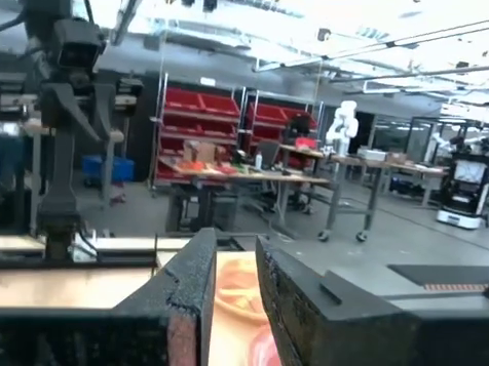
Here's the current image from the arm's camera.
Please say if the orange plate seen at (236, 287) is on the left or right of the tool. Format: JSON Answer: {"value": "right"}
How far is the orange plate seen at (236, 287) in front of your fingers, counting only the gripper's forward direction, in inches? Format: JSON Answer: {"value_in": 11}
